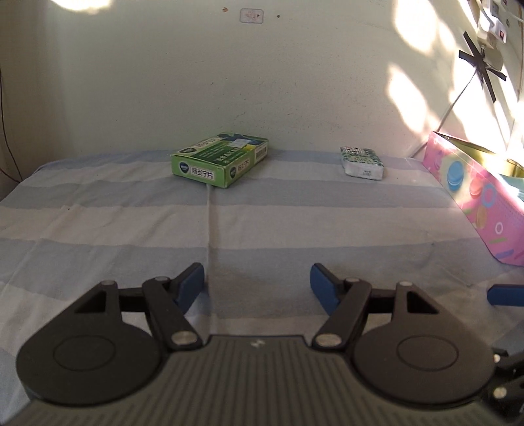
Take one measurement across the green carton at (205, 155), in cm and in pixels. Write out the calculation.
Actual size ≈ 9.8 cm
Edge pixels: (177, 151), (254, 164)
Size in the image = √((254 − 177)² + (164 − 151)²) = 78 px
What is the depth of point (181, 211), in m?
0.23
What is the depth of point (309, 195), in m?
0.26
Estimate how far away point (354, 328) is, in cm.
6.5
